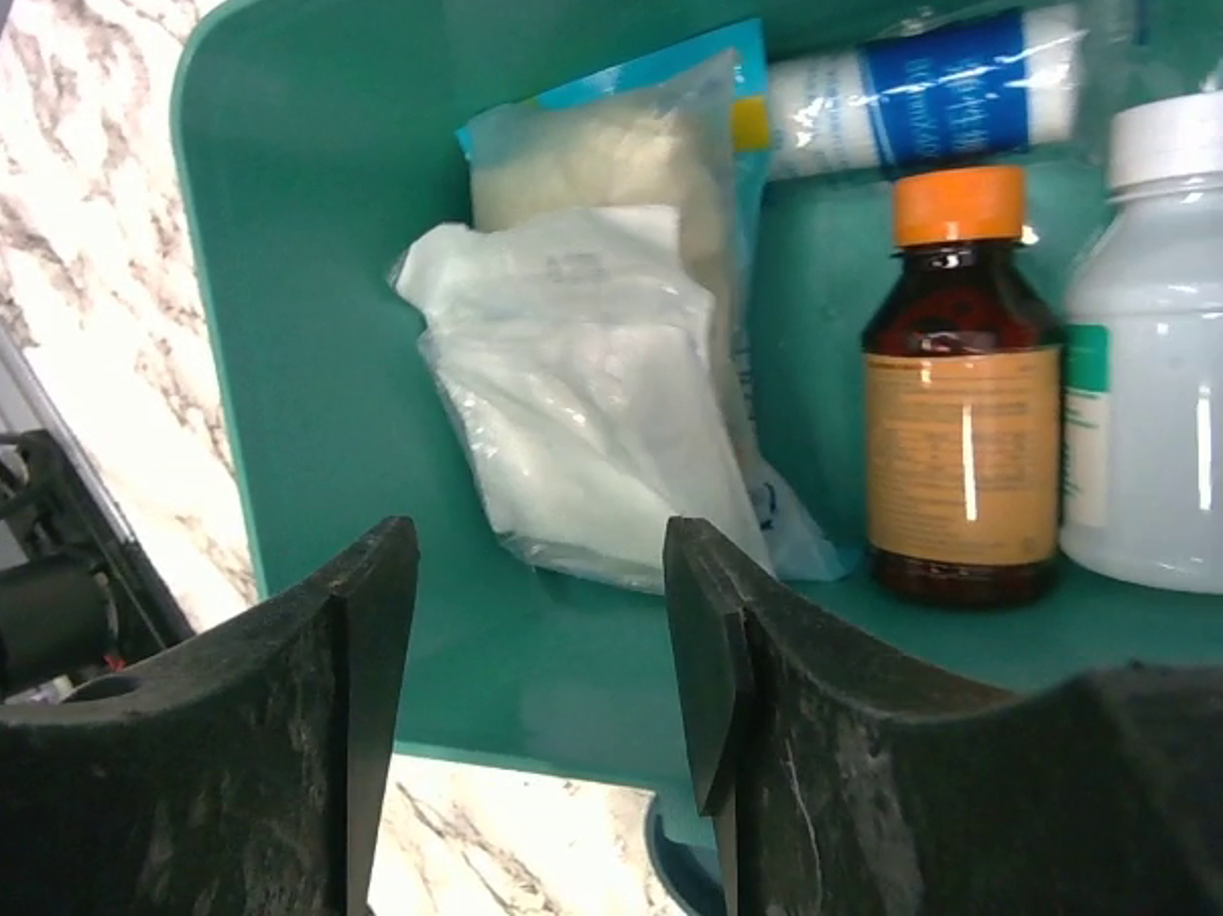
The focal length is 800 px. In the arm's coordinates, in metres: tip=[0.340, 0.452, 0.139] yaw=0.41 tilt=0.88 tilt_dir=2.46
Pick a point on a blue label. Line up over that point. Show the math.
Blue label: pixel (949, 94)
Where the gripper would land: (642, 486)
Offset right in the picture ~ 0.061 m
Offset up in the picture ~ 0.089 m
Picture right, in the arm's axes = (cos(yaw), sin(yaw)) = (cos(0.41), sin(0.41)) = (0.917, 0.399)
Picture up, in the arm's axes = (-sin(yaw), cos(yaw)) = (-0.399, 0.917)
Move = offset right * picture right + offset up * picture up = 0.061 * (0.917, 0.399) + 0.089 * (-0.399, 0.917) = (0.020, 0.106) m
Goal = tip + move = (0.340, 0.452) + (0.020, 0.106) = (0.360, 0.558) m
Distance to move = sqrt(0.020**2 + 0.106**2) = 0.108 m
Lined up before moving (within 0.02 m)? 0.108 >= 0.02, so no
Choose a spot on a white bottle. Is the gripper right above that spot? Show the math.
White bottle: pixel (1144, 368)
Where the gripper would land: (642, 486)
Offset right in the picture ~ 0.100 m
Offset up in the picture ~ 0.029 m
Picture right, in the arm's axes = (cos(yaw), sin(yaw)) = (cos(0.41), sin(0.41)) = (0.917, 0.399)
Picture up, in the arm's axes = (-sin(yaw), cos(yaw)) = (-0.399, 0.917)
Move = offset right * picture right + offset up * picture up = 0.100 * (0.917, 0.399) + 0.029 * (-0.399, 0.917) = (0.080, 0.066) m
Goal = tip + move = (0.340, 0.452) + (0.080, 0.066) = (0.420, 0.518) m
Distance to move = sqrt(0.080**2 + 0.066**2) = 0.104 m
Lined up (within 0.02 m)? 0.104 >= 0.02, so no
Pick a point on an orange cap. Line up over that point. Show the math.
Orange cap: pixel (968, 204)
Where the gripper would land: (642, 486)
Offset right in the picture ~ 0.065 m
Offset up in the picture ~ 0.064 m
Picture right, in the arm's axes = (cos(yaw), sin(yaw)) = (cos(0.41), sin(0.41)) = (0.917, 0.399)
Picture up, in the arm's axes = (-sin(yaw), cos(yaw)) = (-0.399, 0.917)
Move = offset right * picture right + offset up * picture up = 0.065 * (0.917, 0.399) + 0.064 * (-0.399, 0.917) = (0.034, 0.085) m
Goal = tip + move = (0.340, 0.452) + (0.034, 0.085) = (0.374, 0.537) m
Distance to move = sqrt(0.034**2 + 0.085**2) = 0.092 m
Lined up before moving (within 0.02 m)? 0.092 >= 0.02, so no
